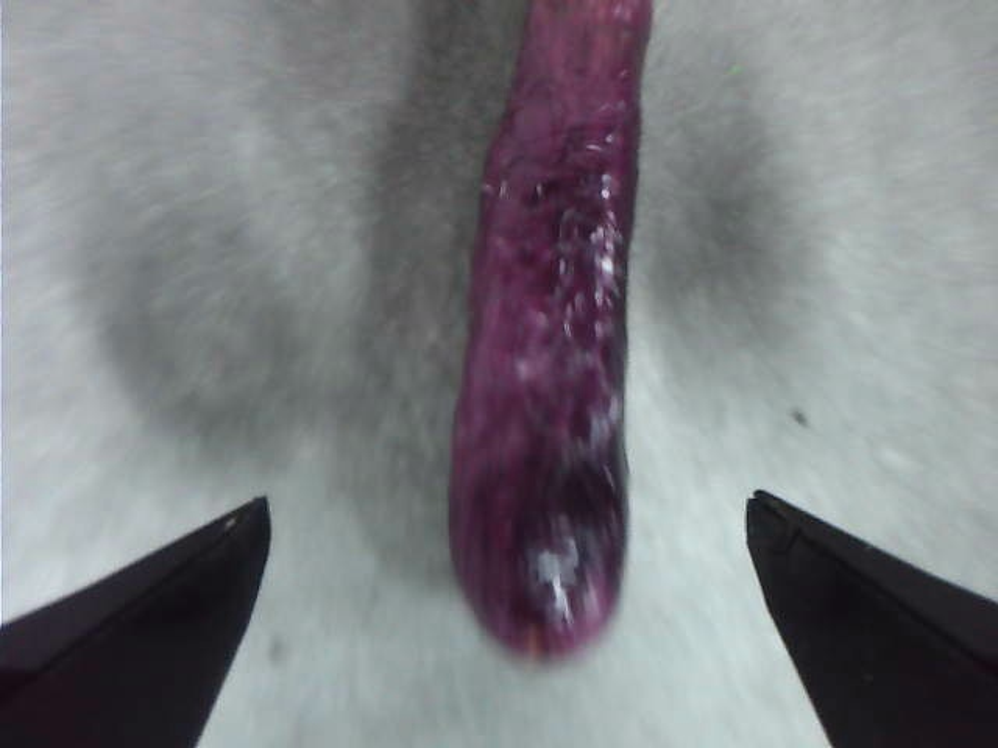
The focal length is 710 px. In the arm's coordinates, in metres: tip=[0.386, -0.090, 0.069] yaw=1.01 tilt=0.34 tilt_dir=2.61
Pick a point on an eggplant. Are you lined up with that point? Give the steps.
Eggplant: pixel (554, 359)
Where the gripper would land: (511, 496)
Gap right in the image ≈ 0.009 m
Gap up in the image ≈ 0.031 m
Image right, in the arm's axes = (cos(yaw), sin(yaw)) = (cos(1.01), sin(1.01)) = (0.532, 0.847)
Image up, in the arm's axes = (-sin(yaw), cos(yaw)) = (-0.847, 0.532)
Move = gap right × image right + gap up × image up = 0.009 × (0.532, 0.847) + 0.031 × (-0.847, 0.532) = (-0.021, 0.024) m
Target = tip + move = (0.386, -0.090) + (-0.021, 0.024) = (0.365, -0.066) m
Length of the move = √((-0.021)² + 0.024²) = 0.032 m
Lined up (within 0.02 m)? 0.032 ≥ 0.02, so no
